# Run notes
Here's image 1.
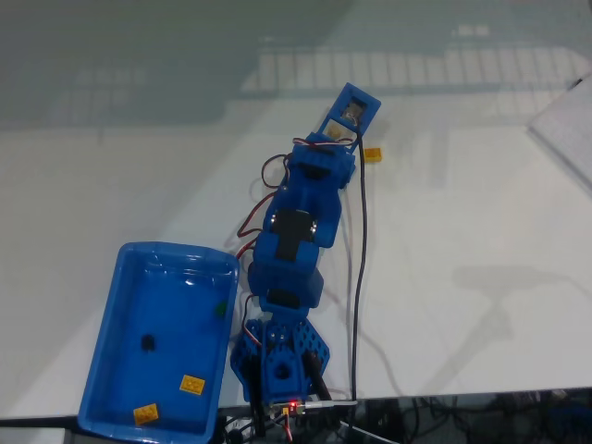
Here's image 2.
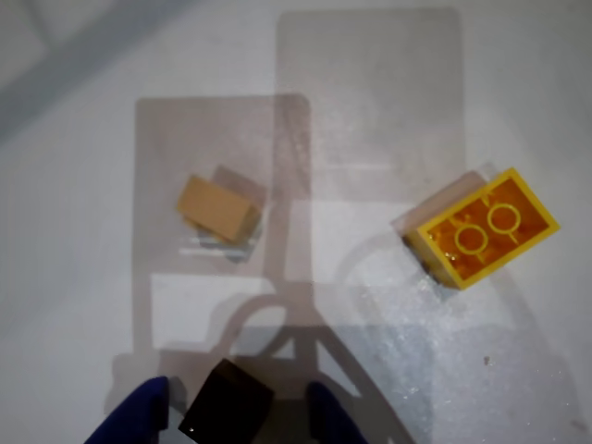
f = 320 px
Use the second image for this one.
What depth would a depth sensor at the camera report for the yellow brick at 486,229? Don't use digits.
Seven centimetres
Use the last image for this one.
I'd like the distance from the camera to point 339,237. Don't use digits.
Eight centimetres
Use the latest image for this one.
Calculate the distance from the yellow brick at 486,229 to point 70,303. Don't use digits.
Ten centimetres
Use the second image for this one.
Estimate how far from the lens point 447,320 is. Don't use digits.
Seven centimetres
